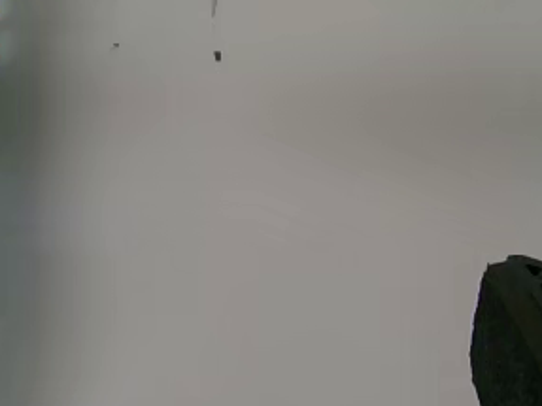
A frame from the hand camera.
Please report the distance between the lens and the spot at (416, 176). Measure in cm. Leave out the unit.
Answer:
41.2
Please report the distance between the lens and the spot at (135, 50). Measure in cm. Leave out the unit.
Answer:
41.9
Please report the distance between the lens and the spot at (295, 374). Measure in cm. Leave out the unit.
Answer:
37.4
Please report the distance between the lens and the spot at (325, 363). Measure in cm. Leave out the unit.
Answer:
37.7
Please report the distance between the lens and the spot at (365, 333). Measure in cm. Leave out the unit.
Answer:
38.3
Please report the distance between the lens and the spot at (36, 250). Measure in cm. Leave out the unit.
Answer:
38.0
